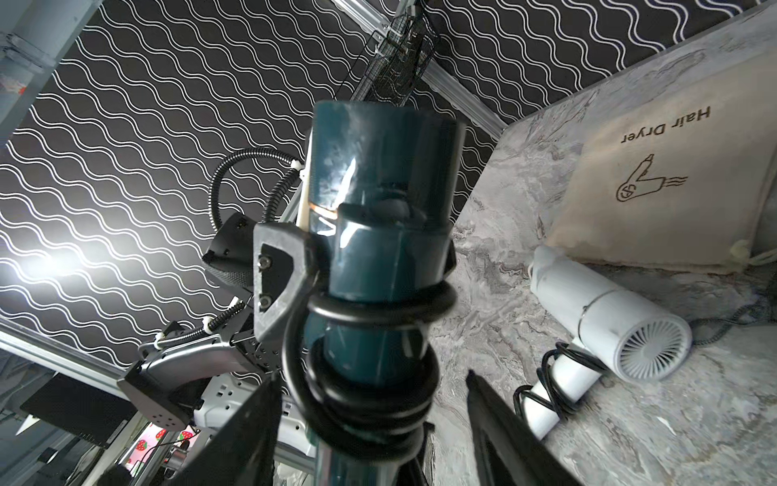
the beige cloth pouch at [673, 177] gripper-relative location:
13.3 inches to the right; 0.3 inches up; 9.7 inches forward
